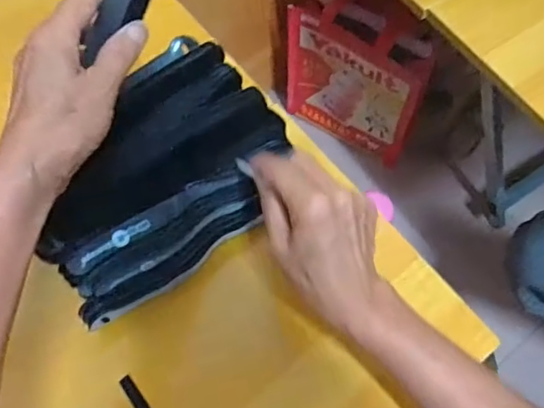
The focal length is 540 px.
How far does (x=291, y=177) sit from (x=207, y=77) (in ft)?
0.451

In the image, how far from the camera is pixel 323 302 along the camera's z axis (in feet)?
1.155

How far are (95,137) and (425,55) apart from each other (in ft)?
2.170

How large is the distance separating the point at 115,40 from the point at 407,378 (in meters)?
0.277

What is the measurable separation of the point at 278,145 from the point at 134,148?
11.6cm

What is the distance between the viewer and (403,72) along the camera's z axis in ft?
2.812

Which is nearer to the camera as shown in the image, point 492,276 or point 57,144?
point 57,144

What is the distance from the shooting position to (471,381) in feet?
1.102

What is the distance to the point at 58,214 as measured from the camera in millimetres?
406

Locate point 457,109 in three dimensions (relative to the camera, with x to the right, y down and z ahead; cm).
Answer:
(36.0, -18.2, 103.5)

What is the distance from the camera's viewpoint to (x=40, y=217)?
278 mm

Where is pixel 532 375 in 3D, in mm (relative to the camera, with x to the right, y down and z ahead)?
(448, 295, 898)

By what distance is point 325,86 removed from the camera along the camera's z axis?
101.7 cm

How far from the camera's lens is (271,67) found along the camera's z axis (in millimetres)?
1073

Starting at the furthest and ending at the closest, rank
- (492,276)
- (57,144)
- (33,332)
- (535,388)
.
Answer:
(492,276)
(535,388)
(33,332)
(57,144)

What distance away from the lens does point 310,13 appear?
88.4 cm

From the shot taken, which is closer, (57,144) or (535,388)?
(57,144)

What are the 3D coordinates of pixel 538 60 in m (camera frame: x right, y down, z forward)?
(0.317, -0.169, 0.631)

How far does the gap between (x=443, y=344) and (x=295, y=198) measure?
0.458ft

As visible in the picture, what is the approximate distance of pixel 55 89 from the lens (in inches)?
11.46

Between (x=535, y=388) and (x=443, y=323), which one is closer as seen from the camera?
(x=443, y=323)

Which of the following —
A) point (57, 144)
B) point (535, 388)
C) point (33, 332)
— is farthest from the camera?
point (535, 388)

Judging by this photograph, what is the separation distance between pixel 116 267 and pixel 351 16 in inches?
23.40
